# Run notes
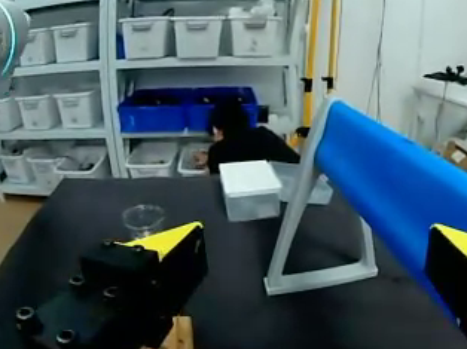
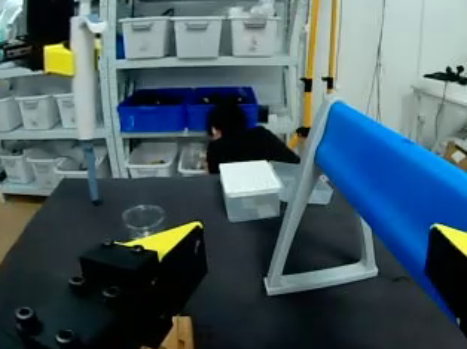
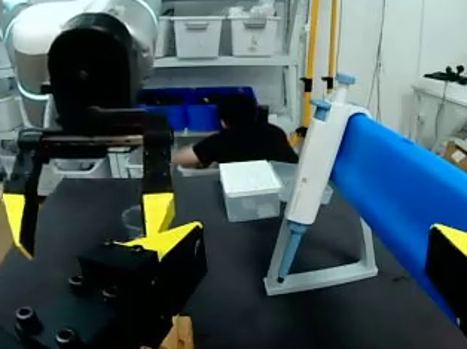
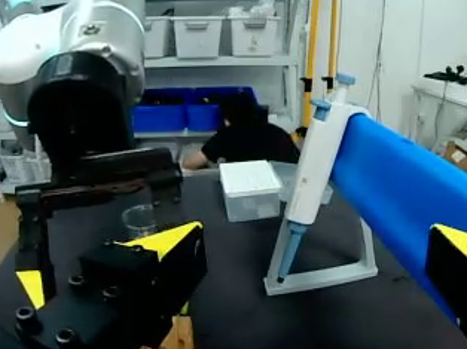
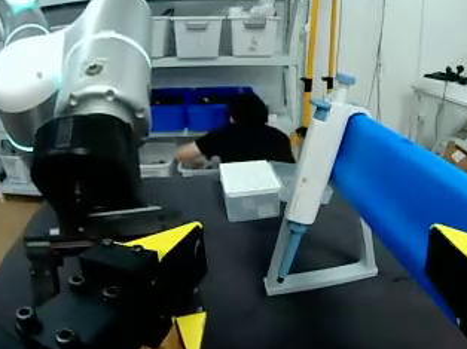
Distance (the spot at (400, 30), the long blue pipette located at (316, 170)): 8.5 ft
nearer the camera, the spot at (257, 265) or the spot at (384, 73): The spot at (257, 265)
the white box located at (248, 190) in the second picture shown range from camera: 1.9 ft
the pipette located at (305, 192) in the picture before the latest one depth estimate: 0.9 ft
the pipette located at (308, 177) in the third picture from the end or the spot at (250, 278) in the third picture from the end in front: The pipette located at (308, 177) in the third picture from the end
